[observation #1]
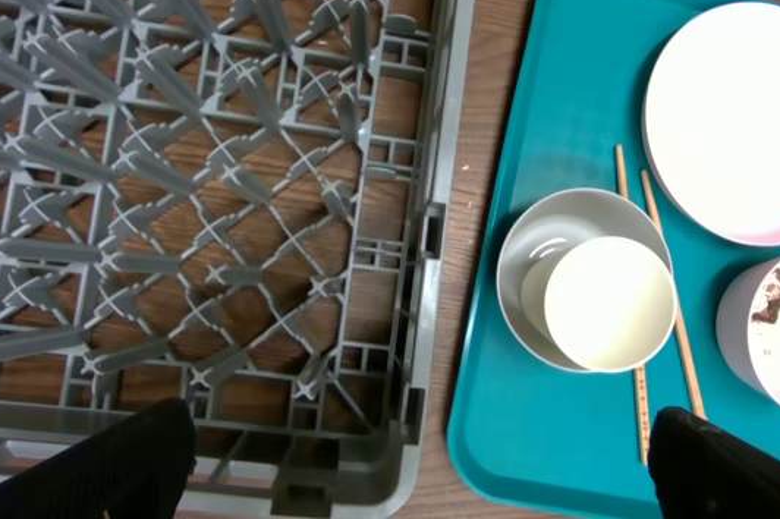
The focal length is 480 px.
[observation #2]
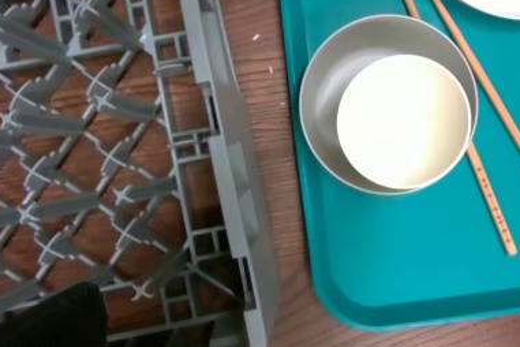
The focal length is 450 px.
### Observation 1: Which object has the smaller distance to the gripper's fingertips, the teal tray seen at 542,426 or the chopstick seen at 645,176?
The teal tray

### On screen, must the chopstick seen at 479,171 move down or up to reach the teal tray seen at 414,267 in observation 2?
Down

